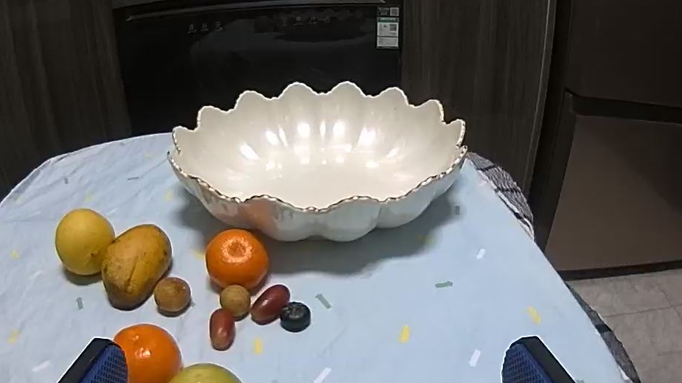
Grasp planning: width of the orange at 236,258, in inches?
Measured across, the orange at 236,258 comes to 1.8 in.
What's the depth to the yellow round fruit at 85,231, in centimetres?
The estimated depth of the yellow round fruit at 85,231 from the camera is 32.7 cm.
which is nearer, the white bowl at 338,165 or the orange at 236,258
In this photo, of the white bowl at 338,165 and the orange at 236,258, the one closer to the camera is the orange.
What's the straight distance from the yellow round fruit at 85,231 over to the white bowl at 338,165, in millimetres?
The yellow round fruit at 85,231 and the white bowl at 338,165 are 280 mm apart.
